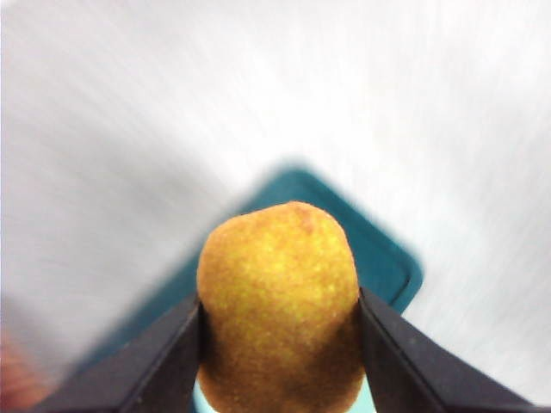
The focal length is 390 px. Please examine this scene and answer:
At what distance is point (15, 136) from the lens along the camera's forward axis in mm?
373

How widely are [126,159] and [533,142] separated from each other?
1.368ft

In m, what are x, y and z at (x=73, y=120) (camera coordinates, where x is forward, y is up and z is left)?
(0.384, 0.084, 0.204)

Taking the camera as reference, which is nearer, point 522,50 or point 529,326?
point 529,326

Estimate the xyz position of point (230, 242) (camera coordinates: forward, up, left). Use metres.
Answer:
(0.110, -0.010, 0.015)

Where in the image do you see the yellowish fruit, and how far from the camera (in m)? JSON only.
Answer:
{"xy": [277, 301], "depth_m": 0.099}

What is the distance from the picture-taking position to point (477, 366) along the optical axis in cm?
32.4

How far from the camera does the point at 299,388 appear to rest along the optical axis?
0.102m

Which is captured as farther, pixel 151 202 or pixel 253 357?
pixel 151 202

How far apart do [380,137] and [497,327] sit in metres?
0.206

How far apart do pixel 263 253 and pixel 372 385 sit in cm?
4.6

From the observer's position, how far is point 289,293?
0.099 meters

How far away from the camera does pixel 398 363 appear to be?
85mm

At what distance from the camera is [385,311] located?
0.104m

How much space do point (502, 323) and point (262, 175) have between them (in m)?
0.251

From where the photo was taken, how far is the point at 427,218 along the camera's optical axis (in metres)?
0.373

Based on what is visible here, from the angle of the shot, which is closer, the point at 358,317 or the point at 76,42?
the point at 358,317

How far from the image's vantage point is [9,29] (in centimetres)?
41.8
